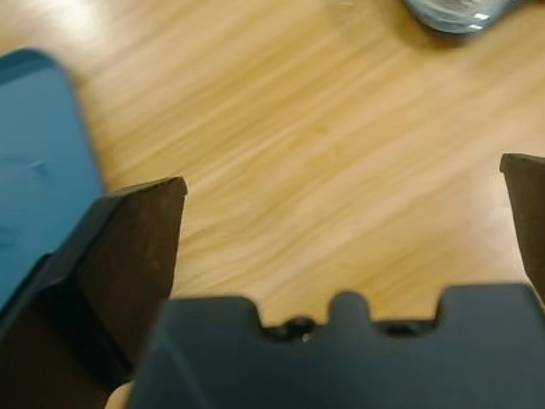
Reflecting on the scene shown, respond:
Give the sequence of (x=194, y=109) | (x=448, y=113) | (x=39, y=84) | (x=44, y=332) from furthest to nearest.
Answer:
(x=39, y=84)
(x=194, y=109)
(x=448, y=113)
(x=44, y=332)

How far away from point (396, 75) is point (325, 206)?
0.106 meters

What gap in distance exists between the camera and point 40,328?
77 millimetres

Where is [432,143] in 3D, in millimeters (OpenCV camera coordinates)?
(109, -43, 270)

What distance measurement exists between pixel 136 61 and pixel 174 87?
3.7 centimetres

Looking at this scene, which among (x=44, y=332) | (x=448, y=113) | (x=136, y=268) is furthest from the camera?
(x=448, y=113)

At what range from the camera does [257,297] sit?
0.939ft

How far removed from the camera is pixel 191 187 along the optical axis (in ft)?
1.007

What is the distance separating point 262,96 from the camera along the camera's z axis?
0.303m

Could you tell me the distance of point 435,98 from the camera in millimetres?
273

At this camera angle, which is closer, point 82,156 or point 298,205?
point 298,205

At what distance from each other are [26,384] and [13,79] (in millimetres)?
337

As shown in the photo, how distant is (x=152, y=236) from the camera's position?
0.107m

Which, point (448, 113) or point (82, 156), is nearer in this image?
point (448, 113)

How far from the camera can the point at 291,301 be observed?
28.0cm

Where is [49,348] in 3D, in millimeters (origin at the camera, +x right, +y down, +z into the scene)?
(-38, 25, 78)

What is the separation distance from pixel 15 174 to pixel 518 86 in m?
0.367

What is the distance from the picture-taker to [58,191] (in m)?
0.327

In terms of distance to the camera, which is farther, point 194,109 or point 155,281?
point 194,109

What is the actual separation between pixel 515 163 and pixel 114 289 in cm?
10.3

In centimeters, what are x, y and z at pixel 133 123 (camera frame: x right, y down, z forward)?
(-10.0, -5.9, 32.3)

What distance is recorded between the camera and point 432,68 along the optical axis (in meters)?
0.276

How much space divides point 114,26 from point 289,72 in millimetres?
141
